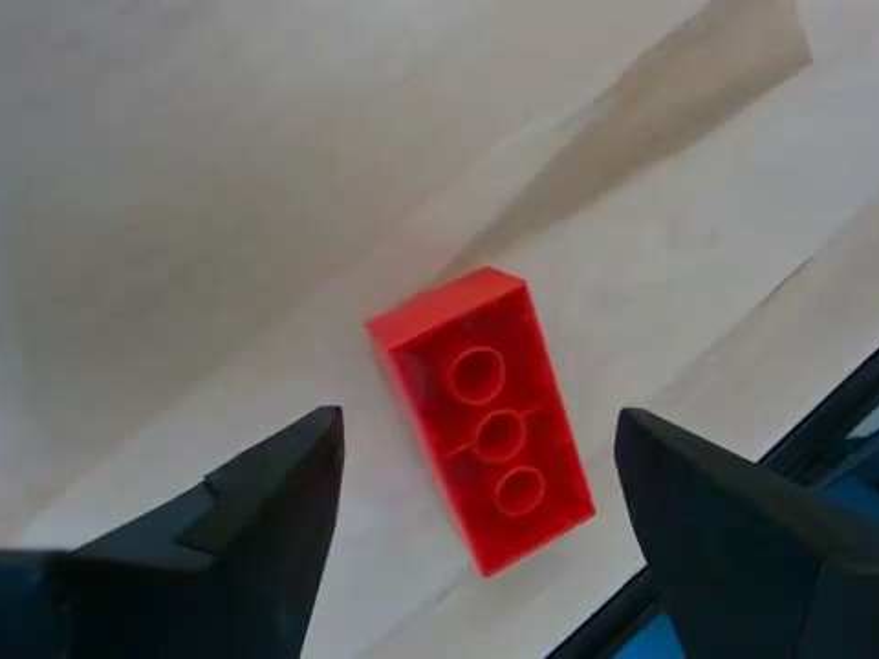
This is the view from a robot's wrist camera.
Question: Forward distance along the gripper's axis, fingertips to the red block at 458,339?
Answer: 22 millimetres

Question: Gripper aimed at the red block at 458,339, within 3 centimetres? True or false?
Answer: true

